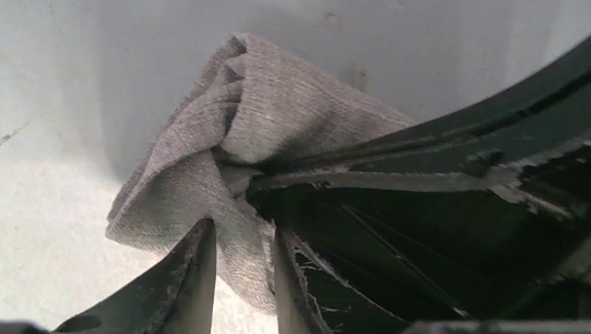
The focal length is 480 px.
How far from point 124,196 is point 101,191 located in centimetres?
3.0

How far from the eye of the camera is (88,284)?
0.180 m

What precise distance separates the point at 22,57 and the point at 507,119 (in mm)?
141

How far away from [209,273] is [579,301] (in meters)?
0.086

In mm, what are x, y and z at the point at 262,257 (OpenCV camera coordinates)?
(-11, 29, 152)

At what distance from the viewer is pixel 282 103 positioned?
0.137m

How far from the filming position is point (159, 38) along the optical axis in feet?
0.496

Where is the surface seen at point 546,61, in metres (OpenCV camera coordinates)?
(0.089, -0.038, 0.182)

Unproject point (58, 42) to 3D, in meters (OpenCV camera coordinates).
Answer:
(-0.076, -0.040, 0.145)

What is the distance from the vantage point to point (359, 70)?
16.9cm

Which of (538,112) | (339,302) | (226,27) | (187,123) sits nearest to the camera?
(339,302)

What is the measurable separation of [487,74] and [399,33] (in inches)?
1.47

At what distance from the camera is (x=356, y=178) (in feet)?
0.431

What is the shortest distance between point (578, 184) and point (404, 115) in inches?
2.81

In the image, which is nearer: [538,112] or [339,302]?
[339,302]

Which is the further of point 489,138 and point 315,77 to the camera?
point 315,77

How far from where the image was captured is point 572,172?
0.099m

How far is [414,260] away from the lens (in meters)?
0.133

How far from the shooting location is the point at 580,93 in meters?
0.101

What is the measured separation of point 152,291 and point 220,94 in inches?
2.55

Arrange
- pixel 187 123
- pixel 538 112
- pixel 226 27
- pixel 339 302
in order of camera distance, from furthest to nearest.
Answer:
pixel 226 27 → pixel 187 123 → pixel 538 112 → pixel 339 302

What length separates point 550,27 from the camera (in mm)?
177
